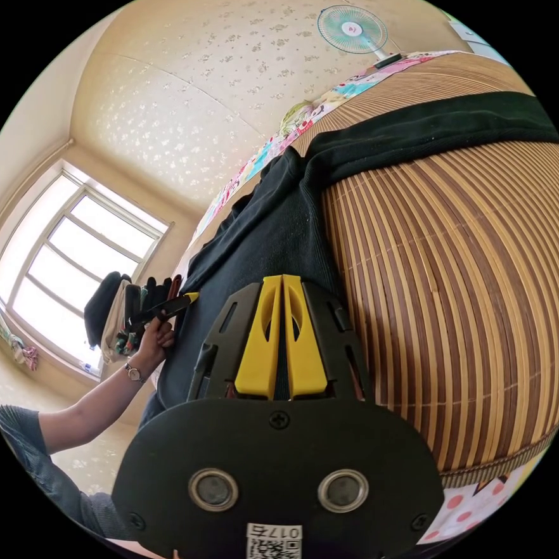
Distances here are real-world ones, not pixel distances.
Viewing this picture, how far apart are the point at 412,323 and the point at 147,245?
2.621 m

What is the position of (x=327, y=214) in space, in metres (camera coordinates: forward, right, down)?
(0.190, 0.054, -0.073)

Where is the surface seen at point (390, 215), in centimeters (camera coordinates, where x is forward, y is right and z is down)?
(12.5, 9.1, -5.3)

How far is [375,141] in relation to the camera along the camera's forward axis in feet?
0.484

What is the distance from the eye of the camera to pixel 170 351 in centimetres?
32.0

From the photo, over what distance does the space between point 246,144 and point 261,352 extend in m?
1.800

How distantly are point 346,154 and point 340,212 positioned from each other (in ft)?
0.261

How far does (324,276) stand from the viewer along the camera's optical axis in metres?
0.133

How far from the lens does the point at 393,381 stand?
0.074 metres

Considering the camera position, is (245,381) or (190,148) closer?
(245,381)

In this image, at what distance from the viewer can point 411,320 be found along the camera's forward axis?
0.271 feet

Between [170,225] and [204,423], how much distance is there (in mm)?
2387

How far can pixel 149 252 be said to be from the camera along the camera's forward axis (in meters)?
1.828

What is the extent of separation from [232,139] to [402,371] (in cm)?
186.3

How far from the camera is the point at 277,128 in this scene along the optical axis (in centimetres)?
118.2

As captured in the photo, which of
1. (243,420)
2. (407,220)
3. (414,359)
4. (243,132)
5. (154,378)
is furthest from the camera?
(243,132)

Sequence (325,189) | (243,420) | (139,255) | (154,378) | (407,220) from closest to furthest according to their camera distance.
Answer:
(243,420) < (407,220) < (325,189) < (154,378) < (139,255)

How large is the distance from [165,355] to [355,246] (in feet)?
1.306

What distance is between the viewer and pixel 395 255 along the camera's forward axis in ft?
0.355

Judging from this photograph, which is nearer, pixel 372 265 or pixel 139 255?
pixel 372 265

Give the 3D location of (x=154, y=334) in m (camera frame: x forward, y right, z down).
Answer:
(0.303, -0.257, 0.113)

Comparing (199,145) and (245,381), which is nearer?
(245,381)

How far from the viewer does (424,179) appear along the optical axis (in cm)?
11.1
